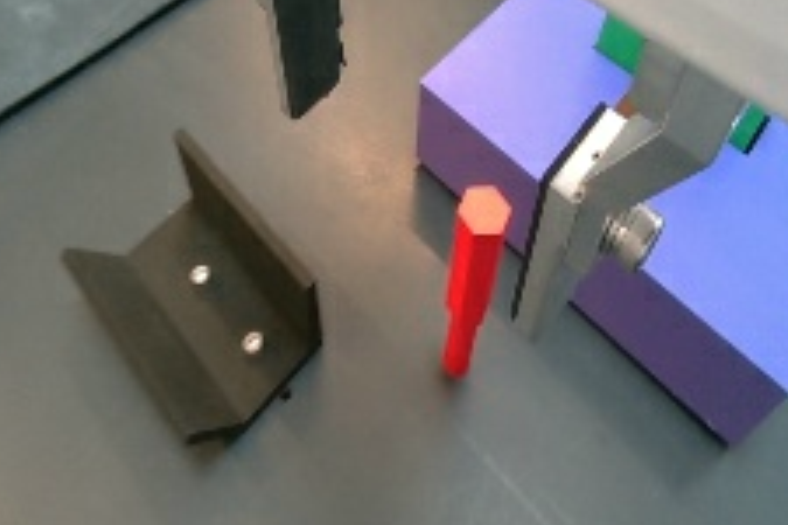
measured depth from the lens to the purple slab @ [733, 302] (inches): 10
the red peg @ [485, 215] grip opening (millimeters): 19
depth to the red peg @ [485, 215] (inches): 9
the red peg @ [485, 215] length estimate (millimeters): 93
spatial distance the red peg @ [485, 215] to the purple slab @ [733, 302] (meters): 0.14
